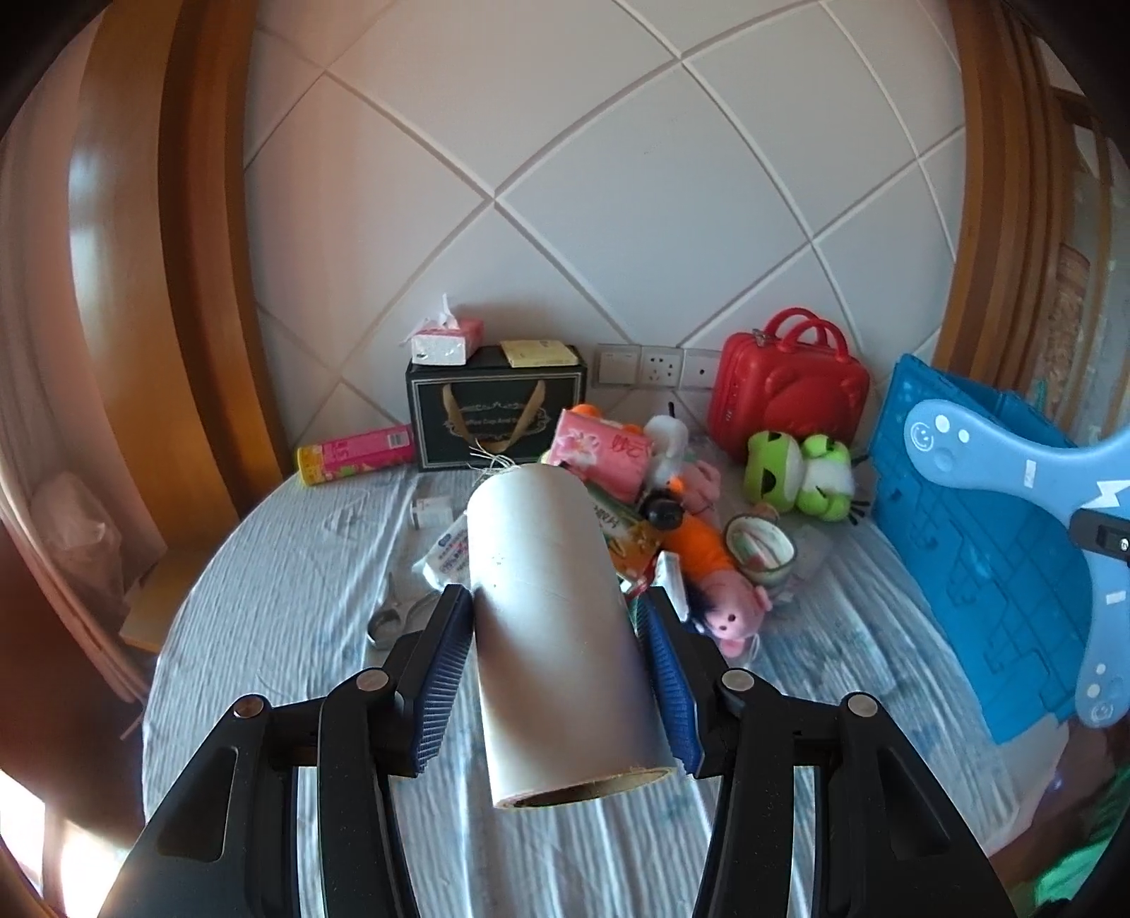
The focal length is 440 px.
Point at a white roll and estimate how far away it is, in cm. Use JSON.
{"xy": [571, 722], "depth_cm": 8.7}
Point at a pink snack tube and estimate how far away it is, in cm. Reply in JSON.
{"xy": [331, 460], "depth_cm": 65.8}
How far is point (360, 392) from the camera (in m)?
0.767
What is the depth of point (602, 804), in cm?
31.7
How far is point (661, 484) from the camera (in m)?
0.533
